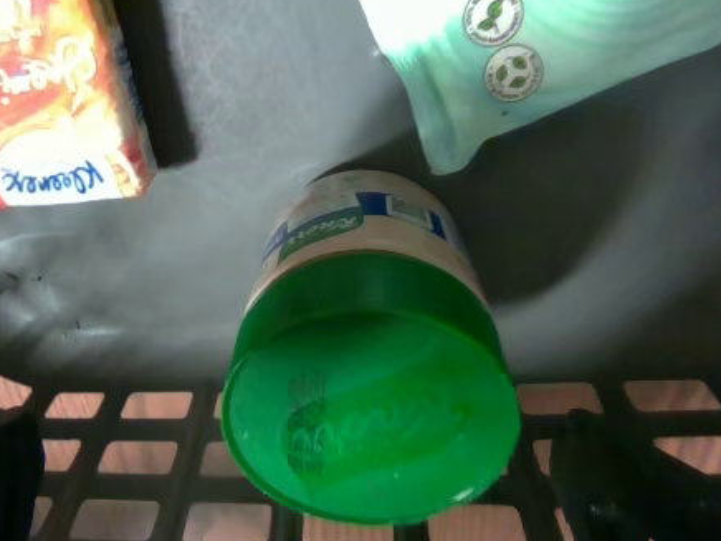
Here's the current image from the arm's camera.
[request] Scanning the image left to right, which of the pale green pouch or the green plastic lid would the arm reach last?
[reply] the pale green pouch
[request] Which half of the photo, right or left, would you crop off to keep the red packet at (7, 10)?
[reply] right
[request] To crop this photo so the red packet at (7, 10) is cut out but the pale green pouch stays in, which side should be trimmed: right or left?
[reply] left
